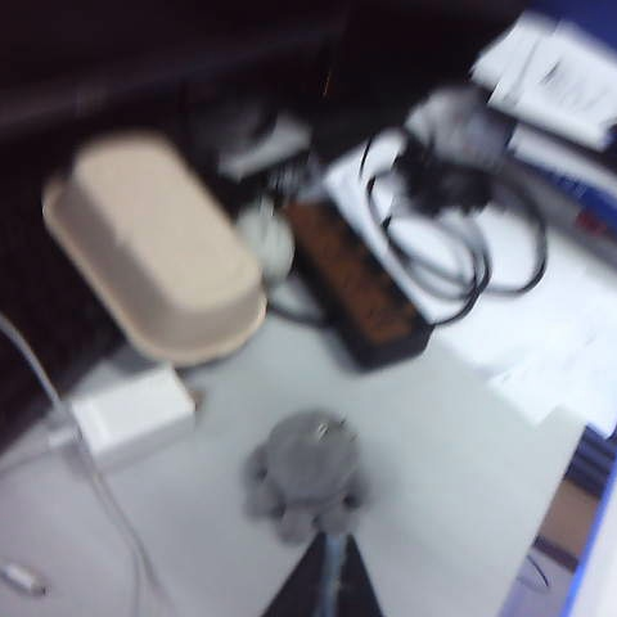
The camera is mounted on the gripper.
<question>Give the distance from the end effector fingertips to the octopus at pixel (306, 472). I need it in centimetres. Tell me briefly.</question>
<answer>Measured from the fingertips, the octopus at pixel (306, 472) is 29.2 cm away.</answer>
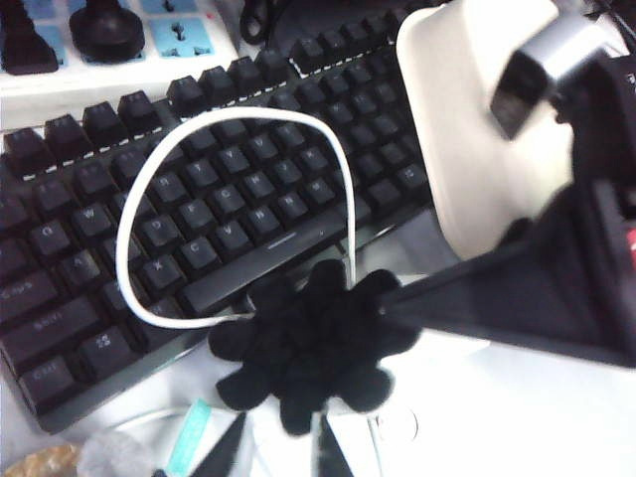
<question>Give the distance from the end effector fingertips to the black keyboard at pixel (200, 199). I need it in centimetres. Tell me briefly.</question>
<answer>Measured from the fingertips, the black keyboard at pixel (200, 199) is 15.9 cm away.</answer>
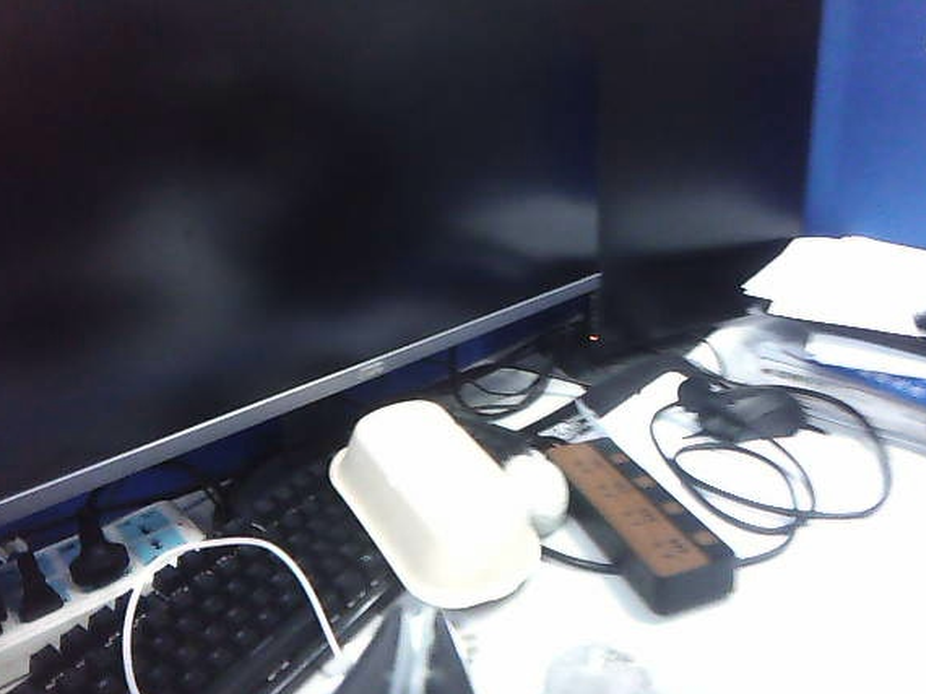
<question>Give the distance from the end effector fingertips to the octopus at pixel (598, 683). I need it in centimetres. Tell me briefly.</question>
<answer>Measured from the fingertips, the octopus at pixel (598, 683) is 36.1 cm away.</answer>
